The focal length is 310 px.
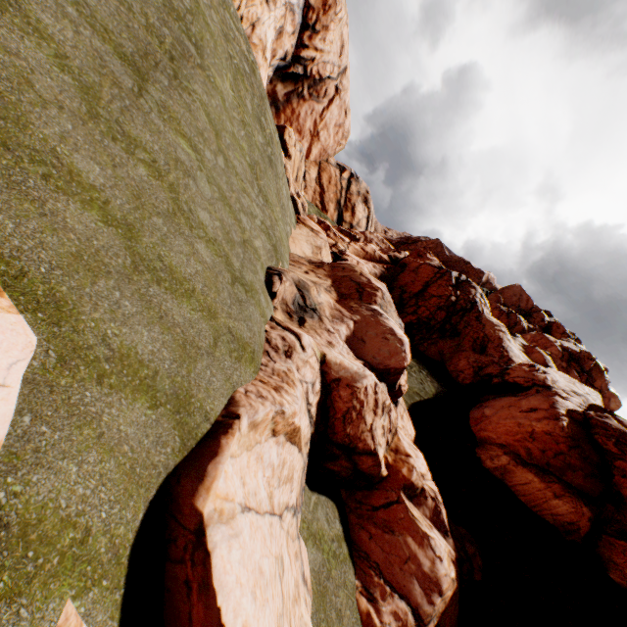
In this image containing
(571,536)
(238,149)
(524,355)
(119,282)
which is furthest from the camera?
(524,355)

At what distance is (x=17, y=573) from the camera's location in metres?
3.93

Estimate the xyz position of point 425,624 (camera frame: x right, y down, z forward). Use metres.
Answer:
(4.63, 12.83, 12.93)

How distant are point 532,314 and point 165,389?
77027mm

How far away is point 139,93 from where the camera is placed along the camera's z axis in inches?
416

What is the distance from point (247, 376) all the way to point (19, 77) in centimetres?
912

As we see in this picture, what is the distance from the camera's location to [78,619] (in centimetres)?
430

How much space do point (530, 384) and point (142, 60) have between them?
114ft

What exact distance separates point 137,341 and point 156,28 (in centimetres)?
1374

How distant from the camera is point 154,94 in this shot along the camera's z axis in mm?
11242

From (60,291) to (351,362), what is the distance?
12053 mm

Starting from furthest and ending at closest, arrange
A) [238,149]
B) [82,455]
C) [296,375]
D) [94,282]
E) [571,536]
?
[571,536], [238,149], [296,375], [94,282], [82,455]

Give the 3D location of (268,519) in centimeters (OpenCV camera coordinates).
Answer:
(-116, 534, 812)

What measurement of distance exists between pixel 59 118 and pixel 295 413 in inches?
397

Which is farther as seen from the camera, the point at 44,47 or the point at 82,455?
the point at 44,47

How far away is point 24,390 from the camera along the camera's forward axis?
4.79 meters

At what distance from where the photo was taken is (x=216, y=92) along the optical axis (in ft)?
52.0

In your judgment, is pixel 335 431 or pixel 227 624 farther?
pixel 335 431

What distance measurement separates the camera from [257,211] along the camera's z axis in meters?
17.3

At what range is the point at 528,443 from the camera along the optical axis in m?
22.9

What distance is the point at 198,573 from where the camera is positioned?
5.56 m

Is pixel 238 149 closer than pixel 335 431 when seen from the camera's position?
No

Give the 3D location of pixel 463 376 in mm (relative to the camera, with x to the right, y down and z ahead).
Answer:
(16115, 6771, 33594)
